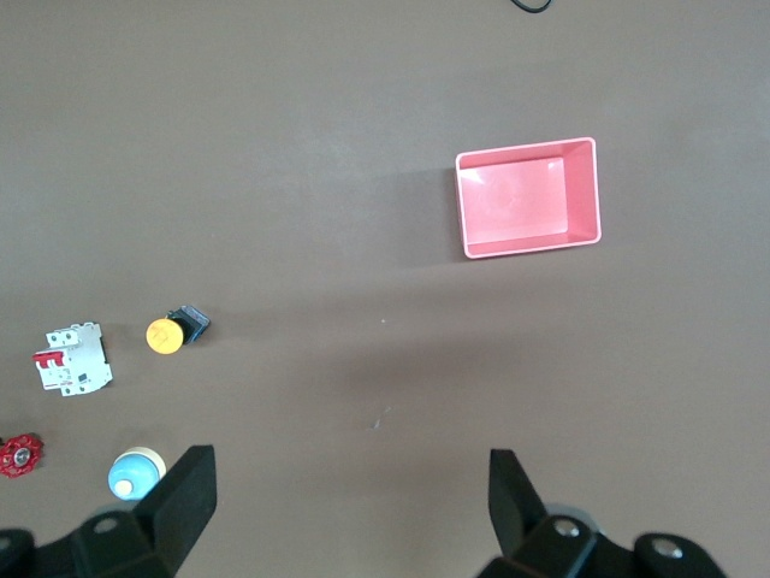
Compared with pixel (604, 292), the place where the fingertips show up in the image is lower.
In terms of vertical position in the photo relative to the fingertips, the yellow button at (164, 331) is further up.
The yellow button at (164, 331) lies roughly 40.1 centimetres from the fingertips.
